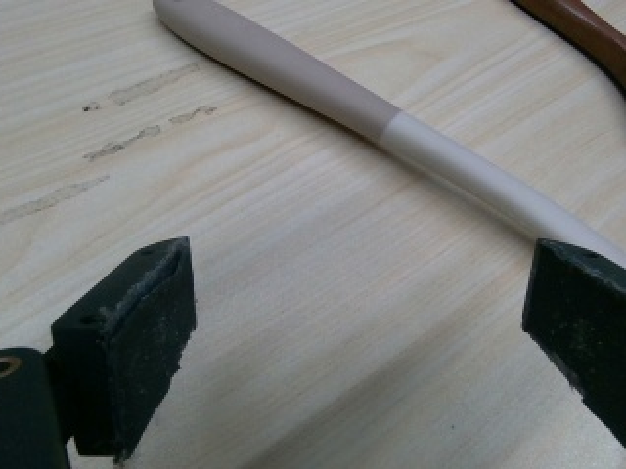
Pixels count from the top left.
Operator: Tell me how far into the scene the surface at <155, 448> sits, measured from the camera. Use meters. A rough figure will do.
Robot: 0.11 meters
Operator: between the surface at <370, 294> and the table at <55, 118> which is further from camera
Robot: the table at <55, 118>
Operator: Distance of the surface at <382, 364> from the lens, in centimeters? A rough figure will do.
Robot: 13 centimeters
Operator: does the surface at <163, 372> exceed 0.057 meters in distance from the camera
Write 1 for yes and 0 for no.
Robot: 1
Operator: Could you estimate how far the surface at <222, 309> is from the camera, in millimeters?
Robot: 130 millimeters
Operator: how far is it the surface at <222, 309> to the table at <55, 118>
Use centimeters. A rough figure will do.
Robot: 10 centimeters
